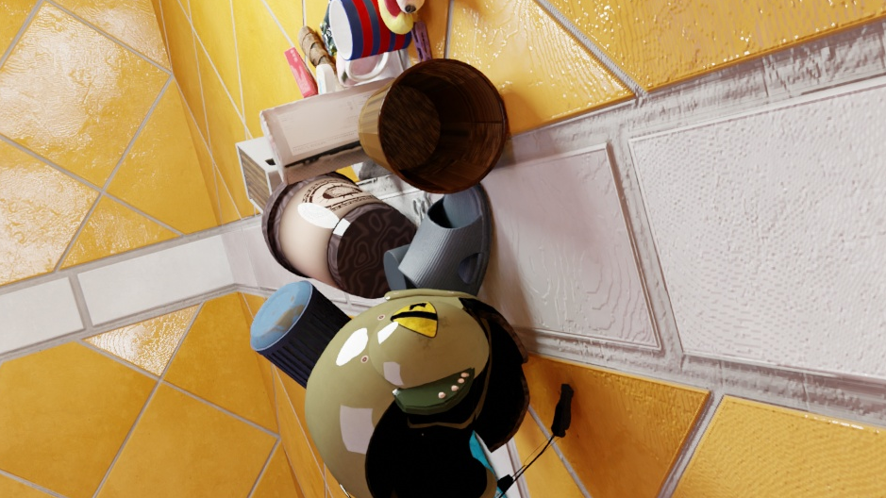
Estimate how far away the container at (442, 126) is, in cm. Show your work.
Endpoints: (357, 125), (509, 125)
Actual span ≈ 16.2 cm
Span in the image = 509 - 357 = 152 px
Focal length ≈ 870 px
Depth = focal length · actual span / span in the image = 870 · 16.2 / 152 = 92.7 cm
